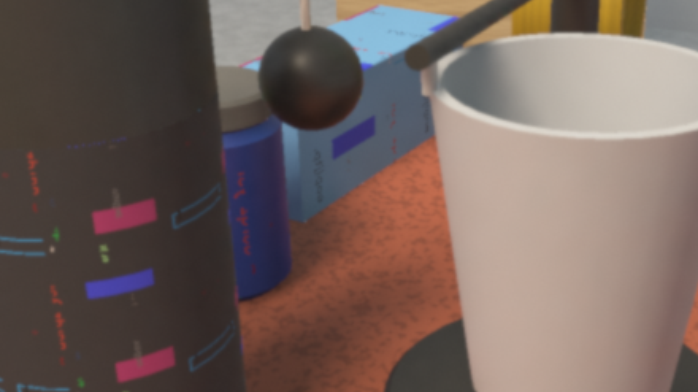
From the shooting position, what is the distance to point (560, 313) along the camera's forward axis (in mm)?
236

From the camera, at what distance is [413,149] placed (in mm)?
712

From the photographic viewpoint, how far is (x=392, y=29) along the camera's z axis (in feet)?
2.340

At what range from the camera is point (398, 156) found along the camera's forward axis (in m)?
0.698

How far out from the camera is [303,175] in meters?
0.612

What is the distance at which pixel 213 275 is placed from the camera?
1.189 ft

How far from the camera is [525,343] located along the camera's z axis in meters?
0.244

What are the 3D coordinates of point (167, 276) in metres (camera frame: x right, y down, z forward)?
(-0.054, 0.024, 0.346)

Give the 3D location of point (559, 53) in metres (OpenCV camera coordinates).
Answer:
(0.052, -0.035, 0.273)

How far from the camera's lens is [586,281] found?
9.05 inches

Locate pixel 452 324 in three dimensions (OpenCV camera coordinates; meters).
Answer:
(0.046, 0.057, 0.491)

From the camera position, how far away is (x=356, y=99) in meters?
0.423
